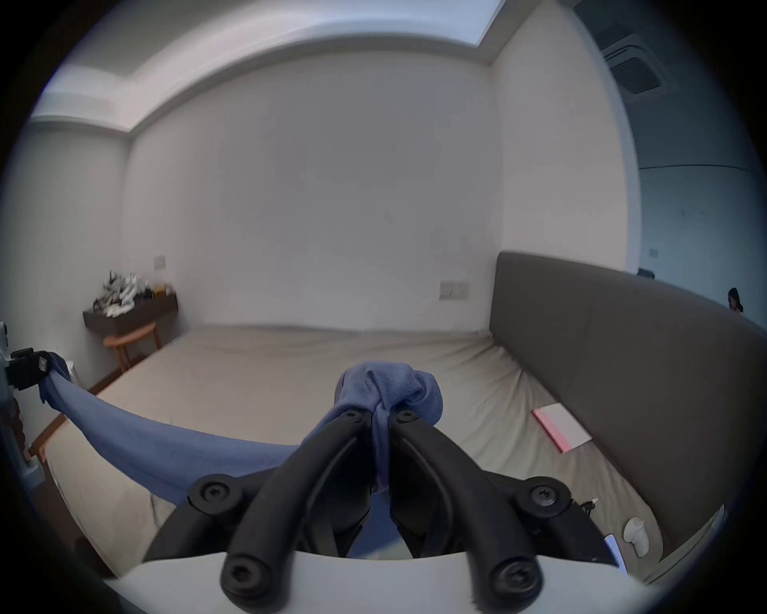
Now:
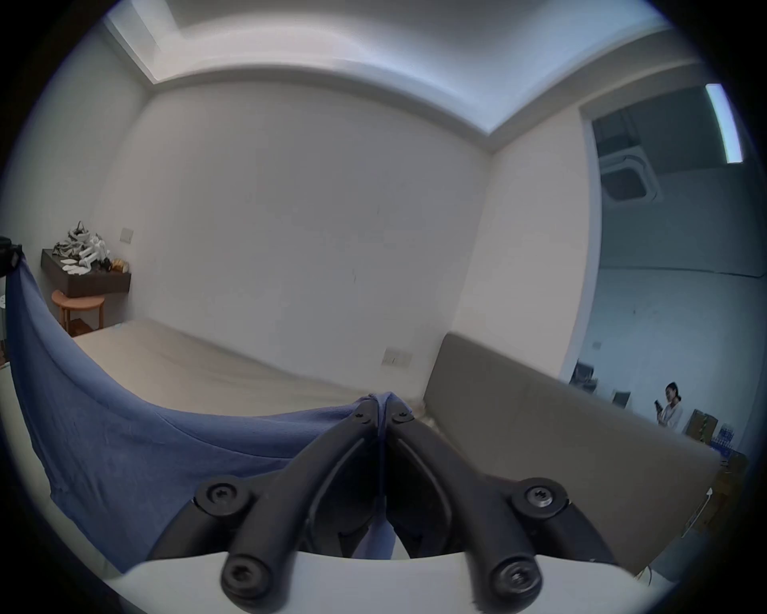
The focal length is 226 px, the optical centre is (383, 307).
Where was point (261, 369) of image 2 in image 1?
[321, 334]
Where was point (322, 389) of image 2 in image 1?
[385, 338]
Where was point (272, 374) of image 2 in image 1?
[332, 336]
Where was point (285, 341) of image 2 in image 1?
[338, 300]
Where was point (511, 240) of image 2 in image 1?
[538, 141]
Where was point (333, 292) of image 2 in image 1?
[372, 238]
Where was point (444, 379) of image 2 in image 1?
[506, 303]
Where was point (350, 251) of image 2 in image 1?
[377, 194]
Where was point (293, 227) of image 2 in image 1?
[313, 189]
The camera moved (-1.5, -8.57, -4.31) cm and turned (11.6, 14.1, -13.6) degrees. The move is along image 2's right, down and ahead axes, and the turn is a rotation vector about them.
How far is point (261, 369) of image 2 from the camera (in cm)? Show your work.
Match in image 1: (321, 334)
Lens distortion: too large to triangulate
Depth by eye ~ 113.0 cm
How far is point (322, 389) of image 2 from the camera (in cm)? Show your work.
Match in image 1: (385, 338)
Lens distortion: small
With the camera's turn undone = (385, 338) rotated by (-11.6, -14.1, 13.6) degrees = (313, 381)
Disparity in x = 313 - 322 = -9 px, too small to triangulate
Depth by eye ~ 119.2 cm
